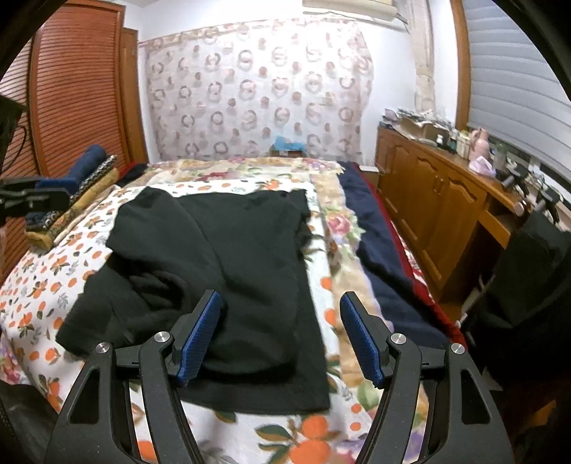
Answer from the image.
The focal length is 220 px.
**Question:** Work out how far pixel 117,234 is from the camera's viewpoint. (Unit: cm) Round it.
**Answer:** roughly 22 cm

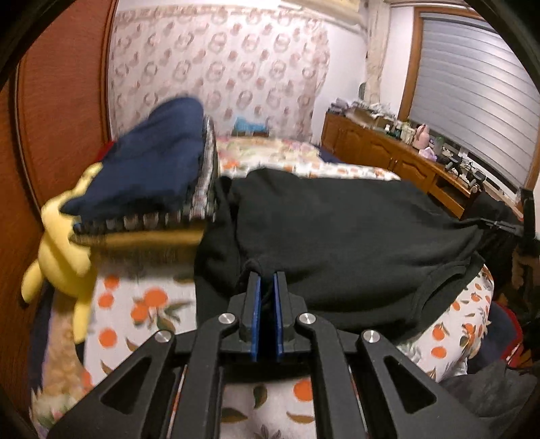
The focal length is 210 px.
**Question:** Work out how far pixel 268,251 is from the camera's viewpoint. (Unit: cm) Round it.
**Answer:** roughly 20 cm

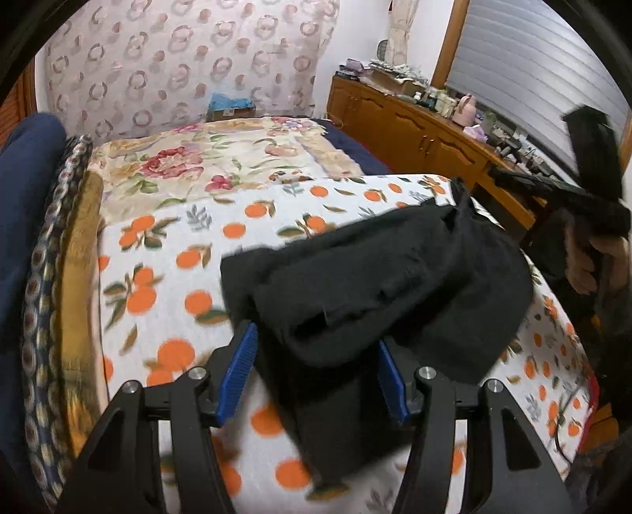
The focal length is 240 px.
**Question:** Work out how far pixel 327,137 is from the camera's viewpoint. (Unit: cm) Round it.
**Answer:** roughly 109 cm

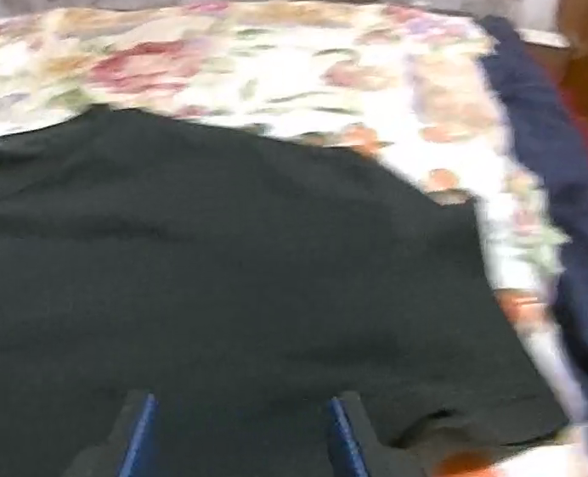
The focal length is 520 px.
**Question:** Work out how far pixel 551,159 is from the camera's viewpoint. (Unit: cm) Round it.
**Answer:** roughly 77 cm

